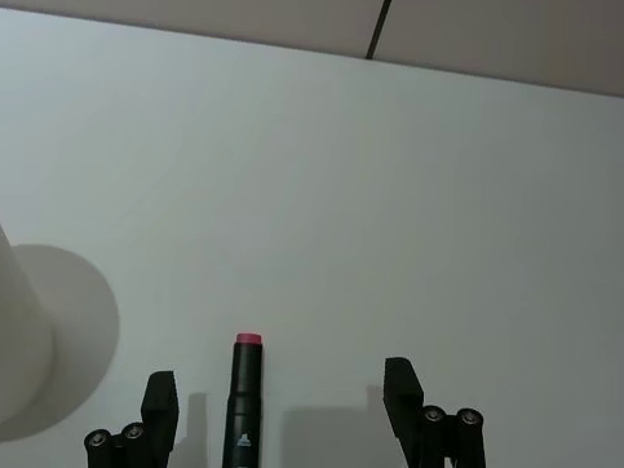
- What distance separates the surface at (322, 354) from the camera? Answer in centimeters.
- 26.7 centimetres.
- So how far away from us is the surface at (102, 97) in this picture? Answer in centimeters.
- 32.1 centimetres.
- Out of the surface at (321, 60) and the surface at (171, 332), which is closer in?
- The surface at (171, 332).
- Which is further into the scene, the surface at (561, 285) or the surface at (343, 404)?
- The surface at (561, 285).
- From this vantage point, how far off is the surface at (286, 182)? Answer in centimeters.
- 31.3 centimetres.
